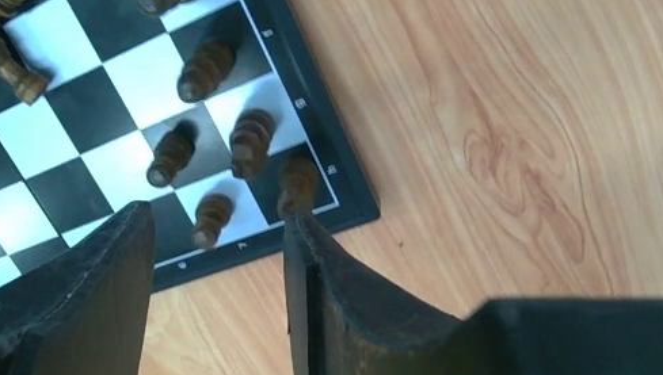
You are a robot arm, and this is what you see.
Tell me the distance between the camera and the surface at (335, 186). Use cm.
25.0 cm
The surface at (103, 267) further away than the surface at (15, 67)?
no
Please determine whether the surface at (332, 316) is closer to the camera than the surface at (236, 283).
yes
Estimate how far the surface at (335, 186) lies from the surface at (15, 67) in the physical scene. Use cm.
14.0 cm
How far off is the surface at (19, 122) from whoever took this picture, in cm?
23.6 cm
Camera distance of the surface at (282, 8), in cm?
21.7 cm
